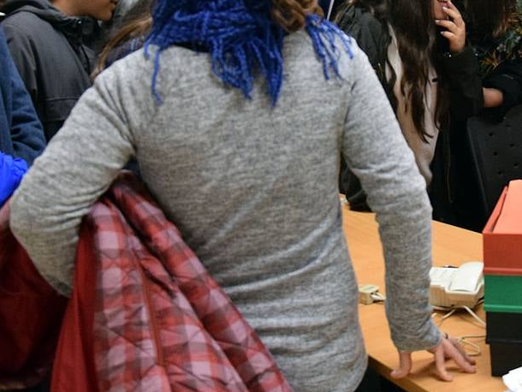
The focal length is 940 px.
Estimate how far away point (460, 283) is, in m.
1.718
